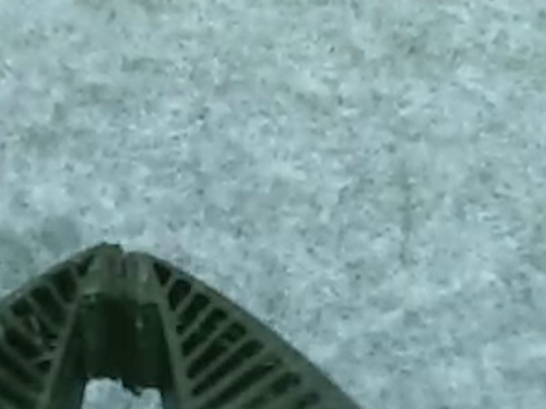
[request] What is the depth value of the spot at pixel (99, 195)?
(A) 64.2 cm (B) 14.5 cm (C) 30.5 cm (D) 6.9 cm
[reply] B
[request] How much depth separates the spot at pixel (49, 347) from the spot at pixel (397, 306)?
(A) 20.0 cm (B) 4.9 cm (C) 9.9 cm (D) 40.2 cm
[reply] B
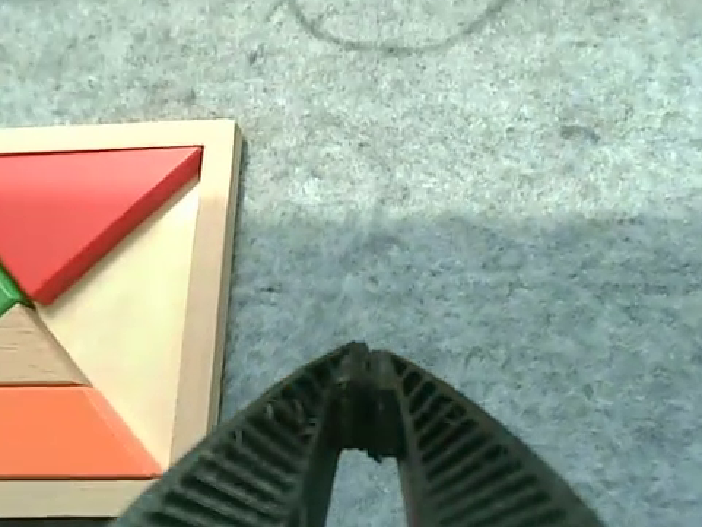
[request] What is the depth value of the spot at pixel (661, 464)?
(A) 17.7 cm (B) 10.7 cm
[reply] A
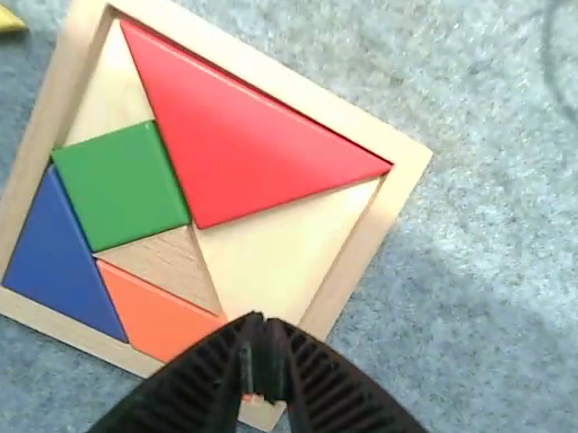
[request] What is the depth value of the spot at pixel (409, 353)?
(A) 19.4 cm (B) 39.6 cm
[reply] A
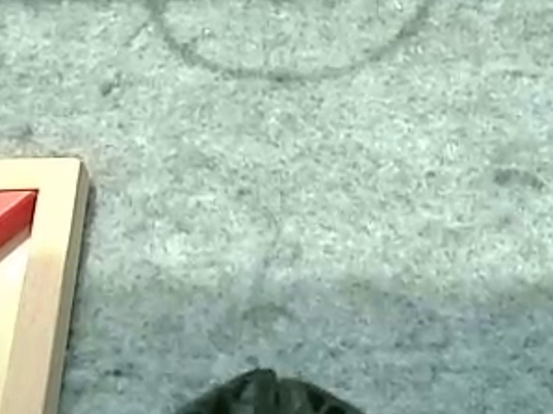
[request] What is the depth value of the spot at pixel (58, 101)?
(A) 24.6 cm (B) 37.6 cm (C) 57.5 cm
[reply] A
